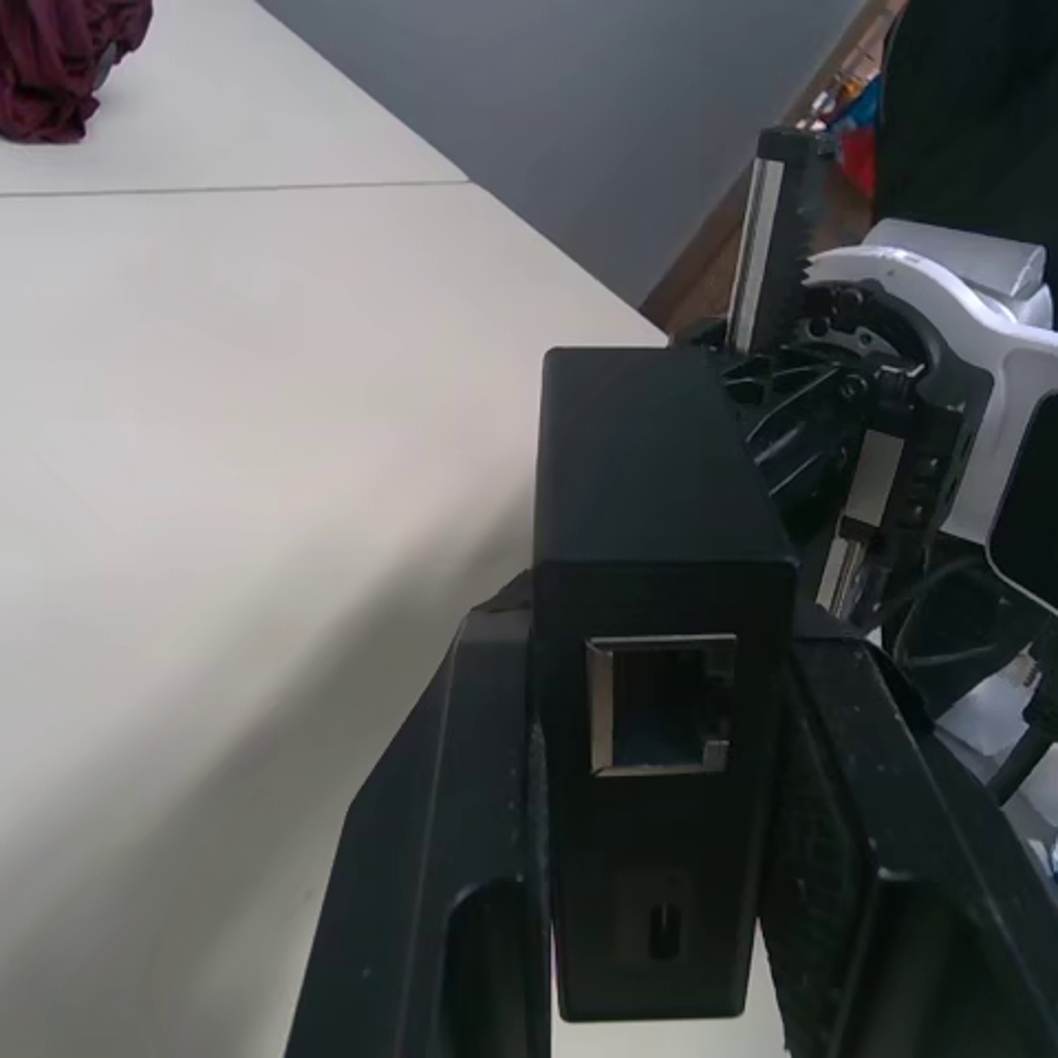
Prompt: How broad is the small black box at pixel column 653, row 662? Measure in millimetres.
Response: approx. 19 mm

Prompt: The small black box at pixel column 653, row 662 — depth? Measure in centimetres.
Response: approx. 6.9 cm

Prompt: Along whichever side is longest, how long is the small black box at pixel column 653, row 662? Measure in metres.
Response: approx. 0.071 m

